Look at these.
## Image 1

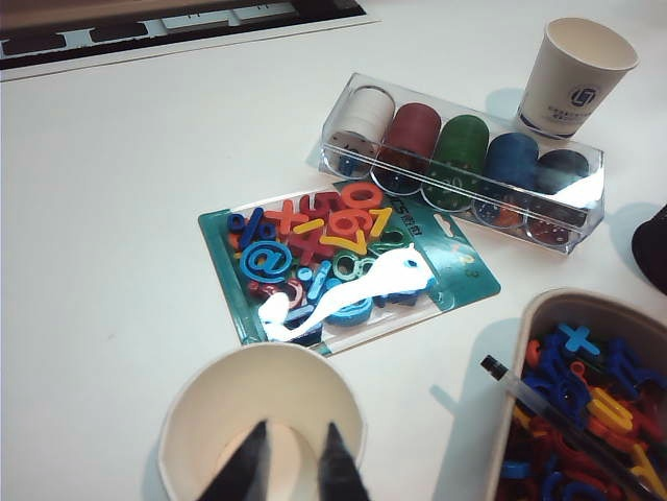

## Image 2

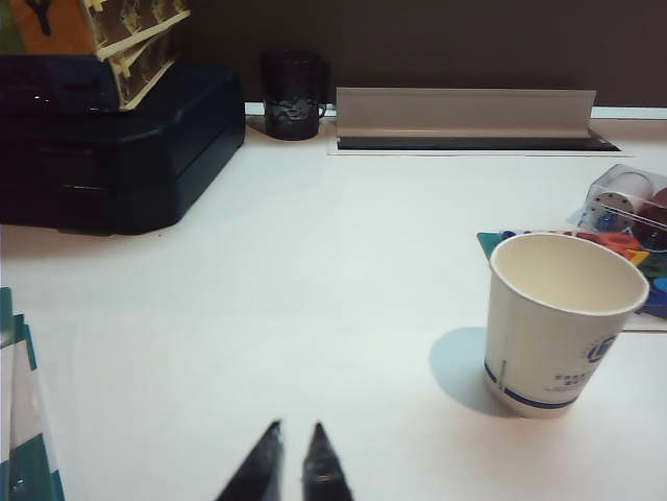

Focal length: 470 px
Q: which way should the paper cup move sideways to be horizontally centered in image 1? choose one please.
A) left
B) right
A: A
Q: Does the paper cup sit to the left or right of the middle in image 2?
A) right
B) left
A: A
